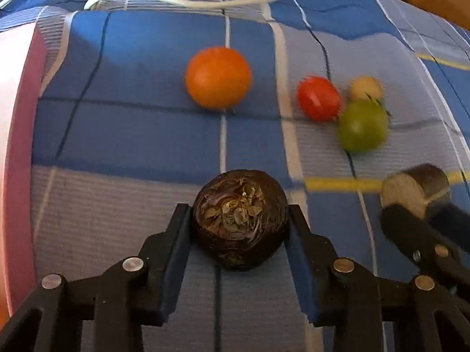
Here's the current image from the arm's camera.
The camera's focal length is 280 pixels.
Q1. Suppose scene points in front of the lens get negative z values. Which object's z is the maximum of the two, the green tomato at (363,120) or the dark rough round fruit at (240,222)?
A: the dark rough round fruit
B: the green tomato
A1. A: the dark rough round fruit

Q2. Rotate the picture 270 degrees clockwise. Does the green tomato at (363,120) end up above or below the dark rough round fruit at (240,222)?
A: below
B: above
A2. B: above

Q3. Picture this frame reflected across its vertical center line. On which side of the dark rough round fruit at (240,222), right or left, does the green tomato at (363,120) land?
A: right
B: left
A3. B: left

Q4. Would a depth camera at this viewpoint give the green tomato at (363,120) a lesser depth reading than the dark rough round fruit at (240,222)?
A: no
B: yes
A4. A: no

